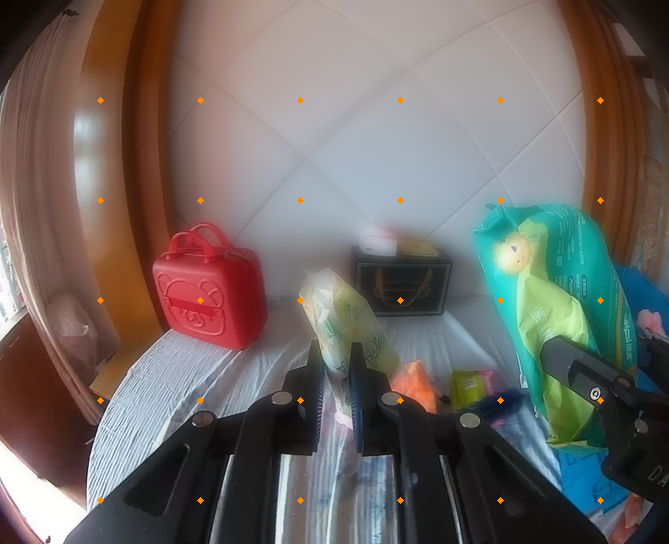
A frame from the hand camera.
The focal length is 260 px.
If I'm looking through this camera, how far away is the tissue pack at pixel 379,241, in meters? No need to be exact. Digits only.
0.63
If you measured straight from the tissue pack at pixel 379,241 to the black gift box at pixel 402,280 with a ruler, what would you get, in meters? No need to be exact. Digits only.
0.12
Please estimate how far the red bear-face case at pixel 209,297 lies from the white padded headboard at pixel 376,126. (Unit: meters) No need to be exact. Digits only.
0.61
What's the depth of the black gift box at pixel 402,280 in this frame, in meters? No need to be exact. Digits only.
0.66
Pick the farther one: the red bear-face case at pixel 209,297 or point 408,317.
point 408,317
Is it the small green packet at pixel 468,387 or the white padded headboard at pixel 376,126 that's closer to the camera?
small green packet
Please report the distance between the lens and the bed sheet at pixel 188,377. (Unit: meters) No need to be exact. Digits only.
0.50
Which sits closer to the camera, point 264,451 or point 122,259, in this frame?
point 264,451
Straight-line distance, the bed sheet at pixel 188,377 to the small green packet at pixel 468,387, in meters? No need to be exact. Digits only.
0.61
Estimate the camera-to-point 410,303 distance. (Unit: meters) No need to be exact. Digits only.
0.69
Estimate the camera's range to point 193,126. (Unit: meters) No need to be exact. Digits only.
0.60
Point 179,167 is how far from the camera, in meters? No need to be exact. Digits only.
0.65
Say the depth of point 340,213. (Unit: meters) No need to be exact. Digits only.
0.72
